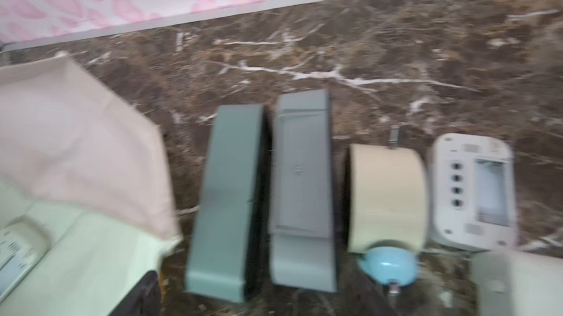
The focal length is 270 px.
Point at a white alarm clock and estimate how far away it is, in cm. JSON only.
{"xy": [473, 208], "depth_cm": 21.6}
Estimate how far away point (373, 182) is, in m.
0.195
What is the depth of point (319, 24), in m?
0.372
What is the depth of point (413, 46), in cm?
32.0
